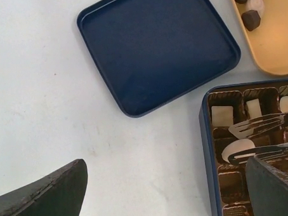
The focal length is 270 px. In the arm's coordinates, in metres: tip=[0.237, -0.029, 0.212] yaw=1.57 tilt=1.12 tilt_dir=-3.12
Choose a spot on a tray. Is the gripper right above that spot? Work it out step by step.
Tray: at (286, 38)
Where the gripper would land: (174, 182)
Error right in the picture ≈ 0.162 m
Error up in the picture ≈ 0.202 m
Picture right, in the arm's axes = (cos(yaw), sin(yaw)) = (cos(1.57), sin(1.57)) = (0.001, 1.000)
Picture up, in the arm's axes = (-sin(yaw), cos(yaw)) = (-1.000, 0.001)
Move = error right × picture right + error up × picture up = 0.162 × (0.001, 1.000) + 0.202 × (-1.000, 0.001) = (-0.202, 0.162) m
Goal = tip + move = (0.237, -0.029) + (-0.202, 0.162) = (0.035, 0.133) m
Distance to move = √((-0.202)² + 0.162²) = 0.259 m
Lined up (within 0.02 m)? 0.259 ≥ 0.02, so no
